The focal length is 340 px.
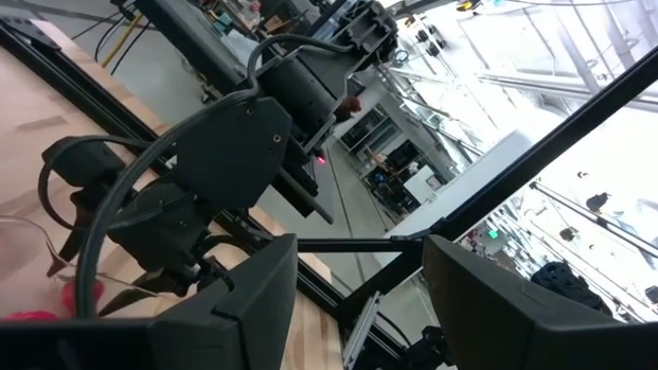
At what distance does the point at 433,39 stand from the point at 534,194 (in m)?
2.348

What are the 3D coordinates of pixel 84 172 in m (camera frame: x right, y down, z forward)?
(-0.185, -0.010, 0.257)

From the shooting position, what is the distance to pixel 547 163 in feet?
1.683

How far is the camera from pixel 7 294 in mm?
276

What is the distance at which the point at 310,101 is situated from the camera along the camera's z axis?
299 mm

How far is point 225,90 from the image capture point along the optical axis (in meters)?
0.839

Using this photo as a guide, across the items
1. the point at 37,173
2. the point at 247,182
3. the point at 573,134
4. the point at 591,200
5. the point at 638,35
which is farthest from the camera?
the point at 591,200

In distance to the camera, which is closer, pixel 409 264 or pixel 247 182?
pixel 247 182

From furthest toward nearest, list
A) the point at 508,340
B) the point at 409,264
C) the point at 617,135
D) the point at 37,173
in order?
1. the point at 617,135
2. the point at 409,264
3. the point at 37,173
4. the point at 508,340

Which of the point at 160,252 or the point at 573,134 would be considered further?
the point at 573,134

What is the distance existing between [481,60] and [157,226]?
497.5cm

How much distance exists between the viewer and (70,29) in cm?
211.5

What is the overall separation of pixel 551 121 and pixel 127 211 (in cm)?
435.9

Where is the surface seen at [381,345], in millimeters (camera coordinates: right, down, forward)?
(116, 353, 749)

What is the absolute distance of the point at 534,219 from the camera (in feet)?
12.815

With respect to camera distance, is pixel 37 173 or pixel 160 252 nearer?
pixel 160 252

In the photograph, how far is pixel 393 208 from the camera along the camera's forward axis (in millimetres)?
4726

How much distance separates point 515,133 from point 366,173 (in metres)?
2.003

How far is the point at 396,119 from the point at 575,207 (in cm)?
236.7

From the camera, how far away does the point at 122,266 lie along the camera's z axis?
0.382m

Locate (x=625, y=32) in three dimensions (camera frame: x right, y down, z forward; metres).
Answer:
(2.512, -1.292, 2.884)

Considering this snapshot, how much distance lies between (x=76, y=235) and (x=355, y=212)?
381.2 cm

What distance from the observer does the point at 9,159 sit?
364 mm
